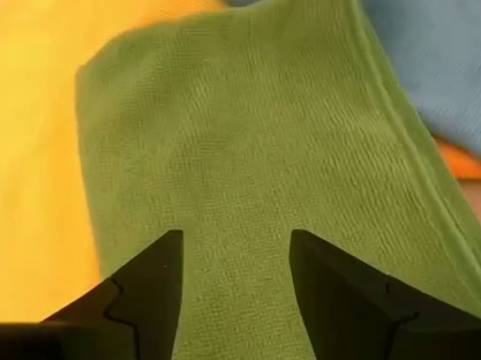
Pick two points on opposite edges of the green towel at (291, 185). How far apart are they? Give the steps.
Physical size: about 14.9 cm
Endpoints: (99, 250), (431, 139)
Size in the image = sqrt((431 - 99)^2 + (250 - 139)^2) = 350 px
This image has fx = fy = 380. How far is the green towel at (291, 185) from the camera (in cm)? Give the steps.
Distance = focal length * physical size / size in the image = 380 * 14.9 / 350 = 16.2 cm
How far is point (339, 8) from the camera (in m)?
0.169
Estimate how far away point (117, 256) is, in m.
0.164
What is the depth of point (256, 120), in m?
0.175
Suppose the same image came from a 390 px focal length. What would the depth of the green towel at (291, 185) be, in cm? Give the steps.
Distance = focal length * physical size / size in the image = 390 * 14.9 / 350 = 16.6 cm
